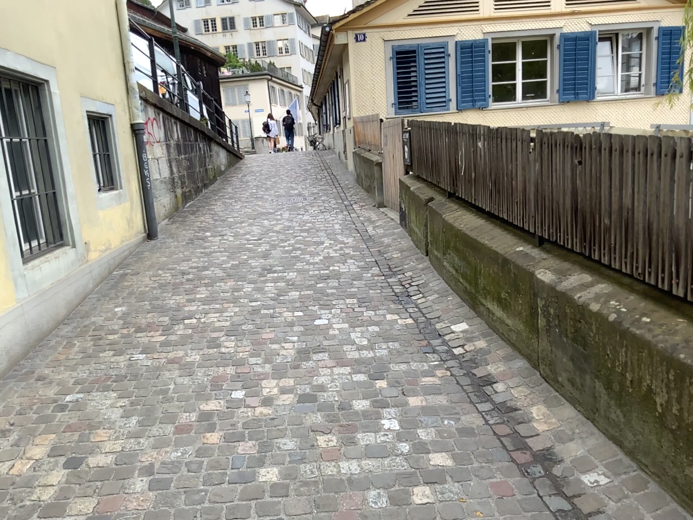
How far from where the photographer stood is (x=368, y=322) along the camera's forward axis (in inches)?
160

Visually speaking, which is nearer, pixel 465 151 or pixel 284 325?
pixel 284 325

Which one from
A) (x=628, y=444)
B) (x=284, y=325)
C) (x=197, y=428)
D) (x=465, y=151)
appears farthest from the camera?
(x=465, y=151)

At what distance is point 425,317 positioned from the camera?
4.07 metres

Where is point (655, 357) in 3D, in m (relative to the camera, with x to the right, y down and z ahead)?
(1.12, 0.35, 2.05)

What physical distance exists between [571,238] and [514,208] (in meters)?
0.70

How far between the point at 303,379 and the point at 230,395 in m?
0.42

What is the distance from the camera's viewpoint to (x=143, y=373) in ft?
11.0

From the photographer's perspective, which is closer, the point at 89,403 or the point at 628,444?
the point at 628,444

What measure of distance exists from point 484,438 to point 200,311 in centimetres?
258

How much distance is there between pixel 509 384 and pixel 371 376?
0.75 metres

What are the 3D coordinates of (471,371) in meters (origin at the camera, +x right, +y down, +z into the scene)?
(0.73, 0.62, 3.20)

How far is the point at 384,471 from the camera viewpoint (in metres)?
2.37

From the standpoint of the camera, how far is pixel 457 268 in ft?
14.2

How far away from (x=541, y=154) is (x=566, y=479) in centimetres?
165

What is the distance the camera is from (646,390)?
211 centimetres

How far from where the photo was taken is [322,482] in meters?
2.31

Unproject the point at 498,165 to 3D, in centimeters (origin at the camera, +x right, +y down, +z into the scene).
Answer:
(101, -61, 369)

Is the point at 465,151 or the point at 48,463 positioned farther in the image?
the point at 465,151

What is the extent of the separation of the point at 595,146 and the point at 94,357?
308 centimetres

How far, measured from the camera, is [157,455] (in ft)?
8.28

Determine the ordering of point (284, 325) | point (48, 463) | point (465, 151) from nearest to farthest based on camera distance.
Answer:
1. point (48, 463)
2. point (284, 325)
3. point (465, 151)

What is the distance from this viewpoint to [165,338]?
12.8 ft
